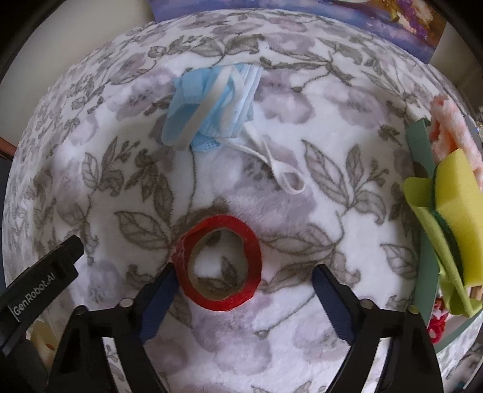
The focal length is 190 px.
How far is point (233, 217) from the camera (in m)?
0.107
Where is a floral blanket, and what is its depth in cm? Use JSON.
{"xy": [337, 97], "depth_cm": 13.1}
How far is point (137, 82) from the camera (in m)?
0.131
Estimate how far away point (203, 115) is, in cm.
7.8
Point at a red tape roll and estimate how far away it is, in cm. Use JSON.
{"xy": [181, 254], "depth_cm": 10.4}
